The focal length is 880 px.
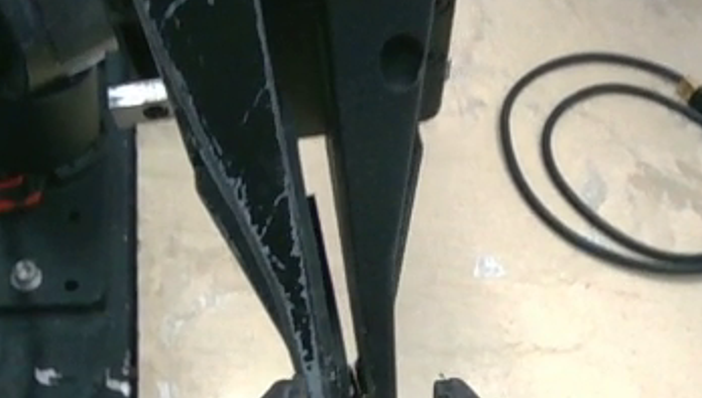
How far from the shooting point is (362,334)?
0.164 m

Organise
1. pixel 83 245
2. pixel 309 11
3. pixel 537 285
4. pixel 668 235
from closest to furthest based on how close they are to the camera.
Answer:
pixel 309 11 < pixel 83 245 < pixel 537 285 < pixel 668 235

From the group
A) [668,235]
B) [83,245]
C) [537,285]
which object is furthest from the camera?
[668,235]

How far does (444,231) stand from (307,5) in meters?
0.330

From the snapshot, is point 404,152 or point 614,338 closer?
point 404,152

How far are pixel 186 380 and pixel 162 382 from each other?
0.42 inches

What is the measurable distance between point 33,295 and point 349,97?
0.296 m

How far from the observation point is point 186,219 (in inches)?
17.78

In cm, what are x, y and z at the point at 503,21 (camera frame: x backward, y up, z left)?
(-59.8, 12.1, -10.4)

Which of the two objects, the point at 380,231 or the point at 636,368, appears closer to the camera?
the point at 380,231

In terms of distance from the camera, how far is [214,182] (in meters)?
0.155

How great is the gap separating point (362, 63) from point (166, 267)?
0.304 metres

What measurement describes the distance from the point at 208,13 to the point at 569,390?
33.5 cm

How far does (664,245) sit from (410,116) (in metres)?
0.381

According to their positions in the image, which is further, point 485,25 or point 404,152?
point 485,25

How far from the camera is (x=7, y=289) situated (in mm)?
400

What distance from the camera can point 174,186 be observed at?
46.4 centimetres

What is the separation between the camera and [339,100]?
0.149m

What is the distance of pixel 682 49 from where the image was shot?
613 millimetres

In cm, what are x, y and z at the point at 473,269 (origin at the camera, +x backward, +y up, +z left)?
(-45.9, -3.7, -6.4)

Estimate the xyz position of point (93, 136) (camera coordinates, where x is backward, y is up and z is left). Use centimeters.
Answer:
(-44.4, 3.1, 12.8)

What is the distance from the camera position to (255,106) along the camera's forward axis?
5.80 inches

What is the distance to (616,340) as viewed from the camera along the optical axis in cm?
44.5
